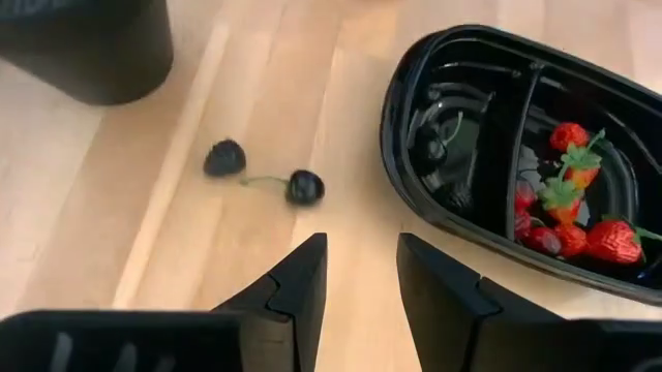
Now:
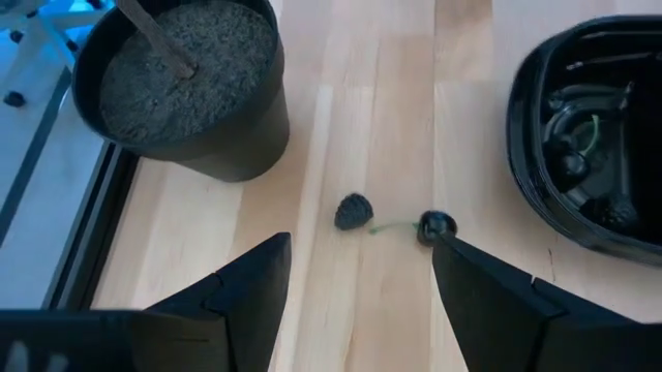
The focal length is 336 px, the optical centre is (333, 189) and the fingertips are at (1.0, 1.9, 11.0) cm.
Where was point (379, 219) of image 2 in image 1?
[252, 171]
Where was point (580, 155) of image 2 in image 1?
[442, 144]
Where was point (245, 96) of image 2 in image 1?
out of view
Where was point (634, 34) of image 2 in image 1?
[498, 49]
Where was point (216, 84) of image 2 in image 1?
out of view
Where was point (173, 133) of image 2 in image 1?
out of view
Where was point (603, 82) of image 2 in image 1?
[473, 86]
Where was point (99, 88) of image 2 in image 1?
out of view
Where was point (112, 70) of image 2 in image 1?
out of view
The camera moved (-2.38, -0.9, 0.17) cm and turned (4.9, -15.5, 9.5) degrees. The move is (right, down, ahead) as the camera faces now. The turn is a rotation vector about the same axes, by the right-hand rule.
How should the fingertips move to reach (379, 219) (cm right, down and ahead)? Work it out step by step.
Same point in image 1: (252, 171)
Lens distortion: small
Without the rotation = (252, 171) rotated by (-4.9, 15.5, -9.5) degrees = (345, 206)
Disparity in x = 345 - 379 = -34 px
Pixels from centre = 345 - 333 = 12 px
Depth = (focal length * move right - pixels from centre * move ahead) / disparity = (336 * (-2.38) - 12 * 0.17) / (-34) = (-799.68 - 2.04) / (-34) = -801.72 / (-34) = 23.6 cm
Right of the camera = (x - centre x) * depth / focal length = (379 - 333) * 23.6 / 336 = 3.2 cm
Down from the camera = (y - centre y) * depth / focal length = (219 - 189) * 23.6 / 336 = 2.1 cm
Offset = (right, down, depth) - fingertips = (3.2, 2.1, 23.6) - (1.0, 1.9, 11.0) = (2.2, 0.2, 12.6) cm
If I closed now, would that point be between the fingertips? no
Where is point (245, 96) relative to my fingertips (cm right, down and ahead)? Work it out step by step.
Same point in image 1: out of view, so can't triangulate
Depth ≈ 17.9 cm
Right of the camera = (x - centre x) * depth / focal length = (245 - 333) * 17.9 / 336 = -4.7 cm
Down from the camera = (y - centre y) * depth / focal length = (96 - 189) * 17.9 / 336 = -5.0 cm
Offset = (right, down, depth) - fingertips = (-4.7, -5.0, 17.9) - (1.0, 1.9, 11.0) = (-5.7, -6.9, 6.9) cm
If I closed now, would that point be between the fingertips? no
